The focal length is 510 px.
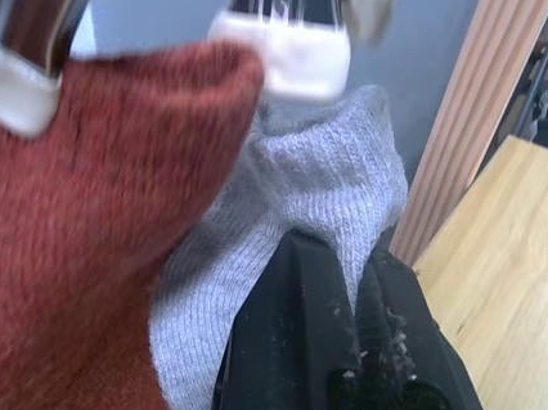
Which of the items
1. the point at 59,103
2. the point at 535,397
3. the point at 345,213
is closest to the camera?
the point at 59,103

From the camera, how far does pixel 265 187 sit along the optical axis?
0.277 ft

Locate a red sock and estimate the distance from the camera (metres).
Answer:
(25,301), 0.065 metres

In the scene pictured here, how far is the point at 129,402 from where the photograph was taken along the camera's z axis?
9.9 centimetres

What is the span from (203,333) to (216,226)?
0.061ft

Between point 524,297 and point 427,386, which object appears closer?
point 427,386

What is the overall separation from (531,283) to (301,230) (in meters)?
0.247

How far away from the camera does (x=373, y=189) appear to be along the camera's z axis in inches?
3.24

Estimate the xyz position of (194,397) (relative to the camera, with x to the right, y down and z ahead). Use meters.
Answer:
(-0.012, 0.030, 0.077)

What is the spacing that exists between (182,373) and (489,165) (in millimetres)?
359

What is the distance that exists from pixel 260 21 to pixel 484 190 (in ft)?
1.048

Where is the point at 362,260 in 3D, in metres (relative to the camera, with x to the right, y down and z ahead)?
(0.014, 0.009, 0.078)

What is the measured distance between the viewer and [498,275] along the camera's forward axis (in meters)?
0.287

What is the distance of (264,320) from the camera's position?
2.62 inches

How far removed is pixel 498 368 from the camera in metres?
0.240

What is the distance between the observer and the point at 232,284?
83 mm

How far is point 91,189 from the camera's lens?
0.208ft
